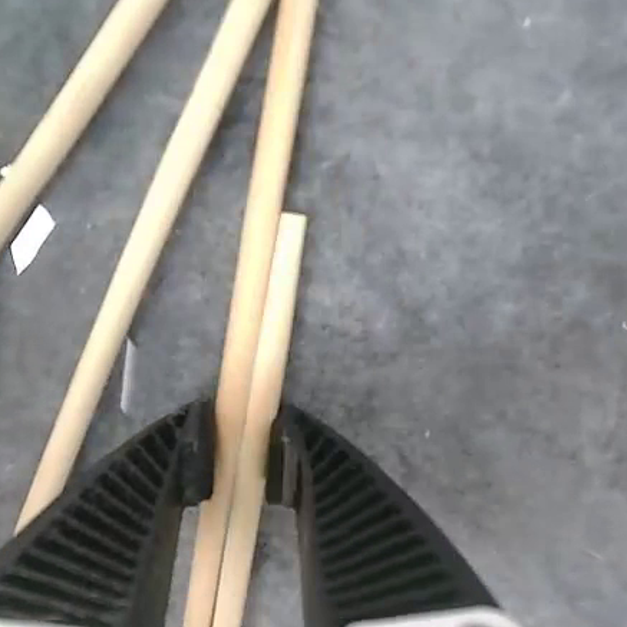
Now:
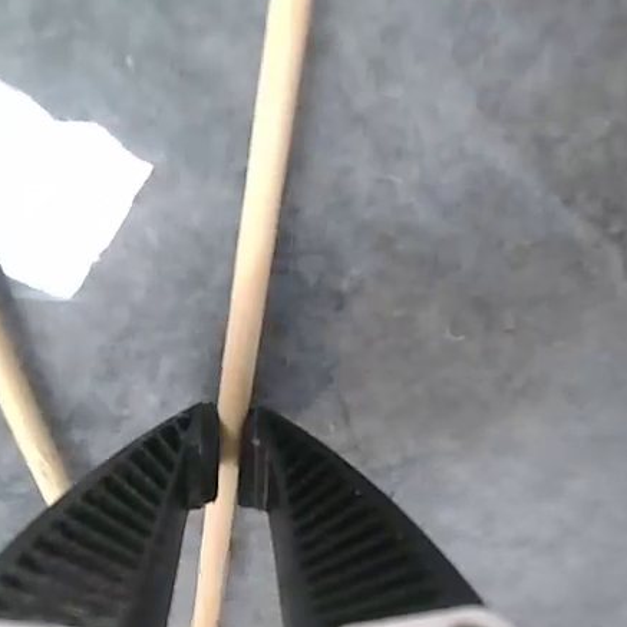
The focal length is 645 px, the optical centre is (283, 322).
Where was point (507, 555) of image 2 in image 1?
out of view
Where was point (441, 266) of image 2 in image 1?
[612, 625]
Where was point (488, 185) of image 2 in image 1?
out of view
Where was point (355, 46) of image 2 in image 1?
[600, 461]
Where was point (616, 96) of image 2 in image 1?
out of view
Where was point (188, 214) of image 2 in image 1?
hidden
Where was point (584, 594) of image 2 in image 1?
out of view
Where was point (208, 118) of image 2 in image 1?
[470, 482]
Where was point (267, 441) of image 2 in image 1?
on the gripper
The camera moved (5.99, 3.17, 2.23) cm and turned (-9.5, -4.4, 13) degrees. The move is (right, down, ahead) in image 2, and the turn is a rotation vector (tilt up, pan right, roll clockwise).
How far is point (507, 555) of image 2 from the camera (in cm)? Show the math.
In image 1: out of view, so can't triangulate
Depth ≈ 14.2 cm
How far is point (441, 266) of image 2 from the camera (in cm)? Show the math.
In image 1: (612, 625)
Lens distortion: small
With the camera's turn undone = (612, 625) rotated by (9.5, 4.4, -13) degrees = (706, 430)
Shift in x = 706 − 441 = 265 px
Pixels from centre = 706 − 283 = 423 px
Depth = (focal length × move right − pixels from centre × move ahead) ÷ shift = (645 × 5.99 − 423 × 2.23) ÷ 265 = (3863.55 − 943.29) ÷ 265 = 2920.26 ÷ 265 = 11.0 cm
